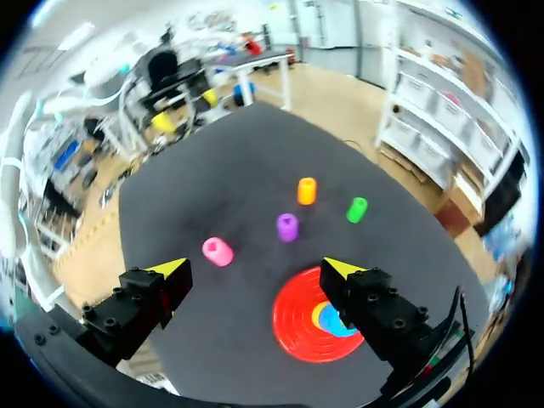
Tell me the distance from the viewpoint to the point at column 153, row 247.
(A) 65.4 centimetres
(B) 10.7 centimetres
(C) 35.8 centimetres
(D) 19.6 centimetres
C

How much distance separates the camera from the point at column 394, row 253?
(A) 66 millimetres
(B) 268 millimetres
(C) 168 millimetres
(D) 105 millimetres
B

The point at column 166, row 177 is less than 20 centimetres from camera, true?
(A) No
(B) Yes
A

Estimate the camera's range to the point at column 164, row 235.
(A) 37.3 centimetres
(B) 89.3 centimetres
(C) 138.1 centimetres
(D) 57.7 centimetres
A

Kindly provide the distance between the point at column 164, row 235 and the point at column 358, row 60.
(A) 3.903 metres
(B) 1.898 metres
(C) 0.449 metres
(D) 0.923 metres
A

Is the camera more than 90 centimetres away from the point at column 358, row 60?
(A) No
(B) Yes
B

